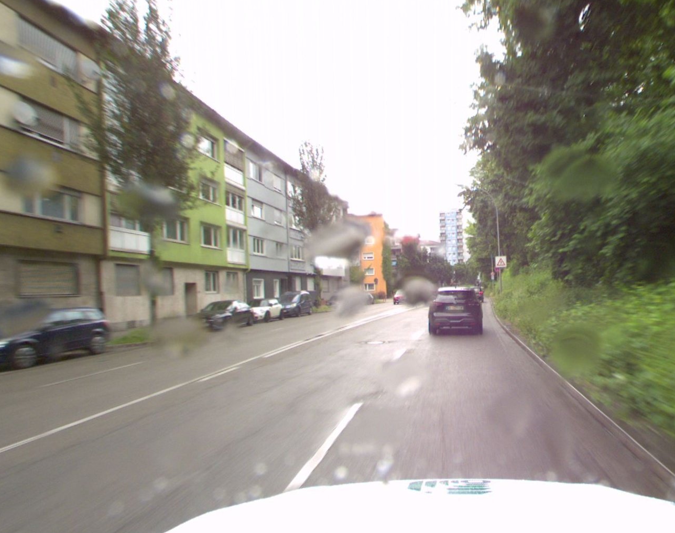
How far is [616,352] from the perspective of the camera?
18.1ft

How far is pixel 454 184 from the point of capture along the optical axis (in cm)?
3757

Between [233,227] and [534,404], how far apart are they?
33452 millimetres

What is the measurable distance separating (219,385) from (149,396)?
998 millimetres

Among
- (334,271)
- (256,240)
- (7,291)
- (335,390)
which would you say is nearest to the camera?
(335,390)

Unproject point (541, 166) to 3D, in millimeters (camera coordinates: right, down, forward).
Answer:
(4499, -2182, 10522)

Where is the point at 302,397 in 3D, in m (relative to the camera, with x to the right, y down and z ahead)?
(-0.41, 1.81, 7.27)

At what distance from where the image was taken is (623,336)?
5.49 metres

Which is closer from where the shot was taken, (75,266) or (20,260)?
(20,260)

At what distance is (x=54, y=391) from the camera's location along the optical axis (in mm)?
9540

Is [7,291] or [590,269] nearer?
[590,269]

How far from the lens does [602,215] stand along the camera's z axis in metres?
9.64

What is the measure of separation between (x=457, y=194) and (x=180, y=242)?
21.8m

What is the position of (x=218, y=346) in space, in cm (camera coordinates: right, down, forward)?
(-327, 234, 1589)

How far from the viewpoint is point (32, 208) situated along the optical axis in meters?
22.0

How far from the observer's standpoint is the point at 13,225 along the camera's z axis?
20489 mm

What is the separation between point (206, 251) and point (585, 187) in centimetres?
2661

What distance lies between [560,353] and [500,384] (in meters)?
2.40

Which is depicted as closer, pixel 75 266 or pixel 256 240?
pixel 75 266

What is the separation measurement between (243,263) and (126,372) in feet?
92.0

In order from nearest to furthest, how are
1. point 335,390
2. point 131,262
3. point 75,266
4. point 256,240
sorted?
point 335,390 < point 75,266 < point 131,262 < point 256,240

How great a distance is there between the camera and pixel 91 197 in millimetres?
24404

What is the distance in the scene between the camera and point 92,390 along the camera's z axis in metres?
9.17
